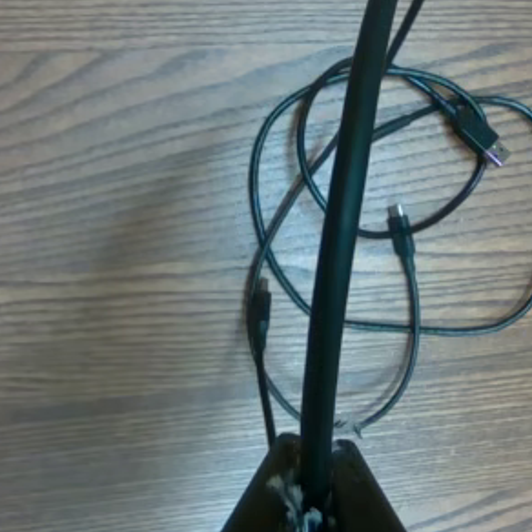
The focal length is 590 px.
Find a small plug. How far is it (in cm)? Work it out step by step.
Pixel: (474, 130)
Opposite edges: (457, 113), (503, 160)
Apparent size = sqrt((503 - 457)^2 + (160 - 113)^2) = 66 px
Physical size: about 4.1 cm
Distance from the camera = focal length * physical size / apparent size = 590 * 4.1 / 66 = 36.7 cm
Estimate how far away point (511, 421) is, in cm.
37.8
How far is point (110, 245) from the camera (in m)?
0.33
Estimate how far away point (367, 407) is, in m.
0.36
